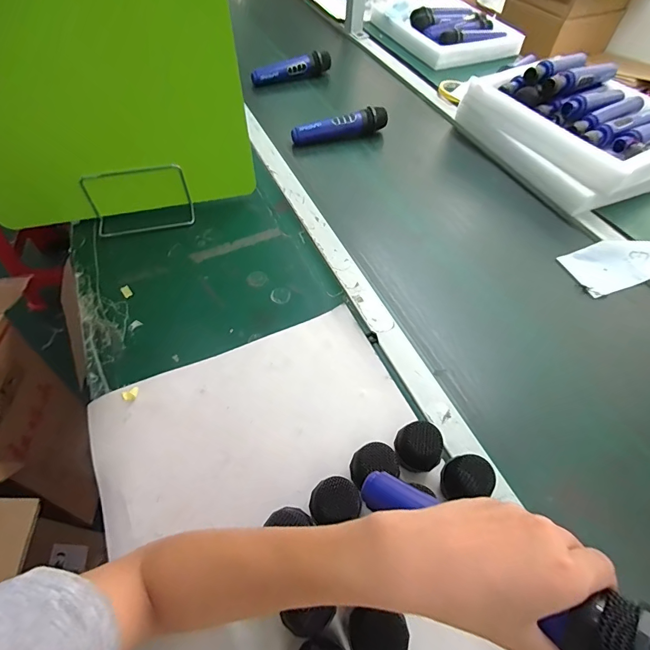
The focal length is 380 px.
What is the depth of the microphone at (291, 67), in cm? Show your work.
Opposite edges: (251, 82), (331, 59)
Actual size across the view ≈ 20.1 cm
Size in pixels = √((331 − 251)² + (82 − 59)²) = 83 px
Distance from the camera = focal length × actual size ÷ size in pixels = 380 × 20.1 ÷ 83 = 92.0 cm
